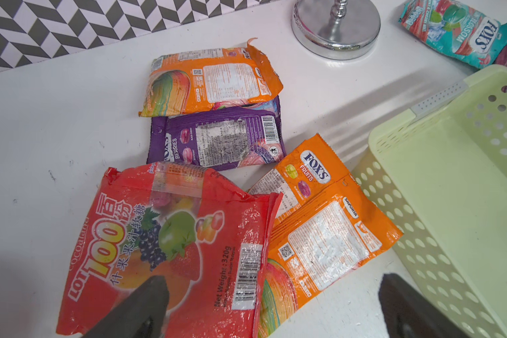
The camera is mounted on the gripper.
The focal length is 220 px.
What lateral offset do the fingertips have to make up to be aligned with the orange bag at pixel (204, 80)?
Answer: Close to 6.9 cm to the left.
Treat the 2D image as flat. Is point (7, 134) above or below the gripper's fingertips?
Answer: In the 2D image, point (7, 134) is above the gripper's fingertips.
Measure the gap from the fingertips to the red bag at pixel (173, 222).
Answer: About 13.6 cm.
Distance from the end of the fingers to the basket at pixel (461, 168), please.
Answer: Distance is 31.7 cm.
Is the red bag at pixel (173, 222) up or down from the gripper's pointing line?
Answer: In gripper coordinates, pointing straight at the red bag at pixel (173, 222) requires the gripper to move down.
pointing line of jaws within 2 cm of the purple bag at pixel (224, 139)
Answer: Nope
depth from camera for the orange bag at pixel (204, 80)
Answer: 27.7 cm from the camera.
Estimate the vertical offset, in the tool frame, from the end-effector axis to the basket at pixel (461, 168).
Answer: For the arm to point straight at the basket at pixel (461, 168), its up/down shift in the tool frame is 5.7 cm down.
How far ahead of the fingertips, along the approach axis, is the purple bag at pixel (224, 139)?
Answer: The purple bag at pixel (224, 139) is 18.7 cm ahead.
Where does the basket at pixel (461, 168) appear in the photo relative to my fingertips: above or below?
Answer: The basket at pixel (461, 168) appears above the fingertips in the photo.
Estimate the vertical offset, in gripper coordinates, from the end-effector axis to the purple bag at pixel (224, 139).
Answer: The up/down move of the end effector in its own frame that lines it up with the purple bag at pixel (224, 139) is 2.3 cm down.
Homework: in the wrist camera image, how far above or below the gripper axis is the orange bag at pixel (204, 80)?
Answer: Go 3.6 cm up.
